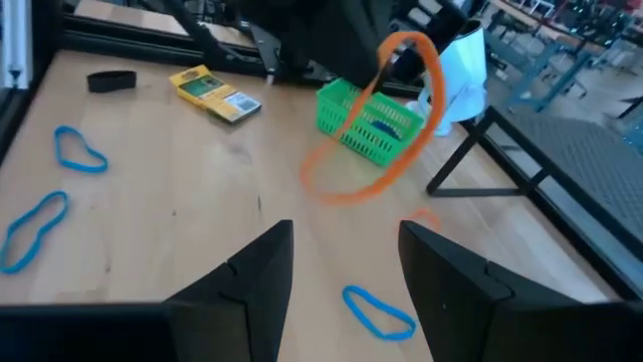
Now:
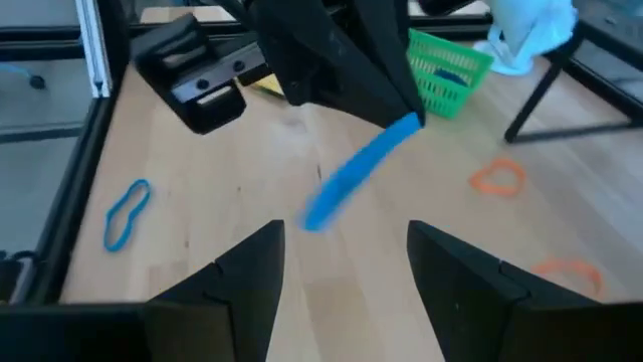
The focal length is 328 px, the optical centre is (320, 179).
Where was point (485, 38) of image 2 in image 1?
[416, 99]
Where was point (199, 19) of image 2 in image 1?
[146, 25]
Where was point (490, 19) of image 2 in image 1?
[422, 84]
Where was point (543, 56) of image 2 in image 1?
[460, 124]
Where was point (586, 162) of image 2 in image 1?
[486, 219]
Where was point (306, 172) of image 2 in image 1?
[247, 203]
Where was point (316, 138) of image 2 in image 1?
[259, 169]
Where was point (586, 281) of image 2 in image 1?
hidden
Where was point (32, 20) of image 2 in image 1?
out of view
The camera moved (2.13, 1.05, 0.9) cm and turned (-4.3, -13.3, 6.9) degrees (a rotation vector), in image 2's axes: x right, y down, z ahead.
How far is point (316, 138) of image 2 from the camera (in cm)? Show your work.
In image 1: (259, 169)
Lens distortion: small
Without the rotation = (259, 169) rotated by (4.3, 13.3, -6.9) degrees = (333, 147)
Parallax in x = 333 - 316 = 17 px
Pixels from centre = 333 - 320 = 13 px
Depth = (focal length × move right - pixels from centre × move ahead) / parallax = (328 × 2.13 - 13 × 0.9) / 17 = (698.64 - 11.7) / 17 = 686.94 / 17 = 40.4 cm
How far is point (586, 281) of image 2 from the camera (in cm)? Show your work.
In image 1: hidden, so can't triangulate
Depth by eye ≈ 29.4 cm
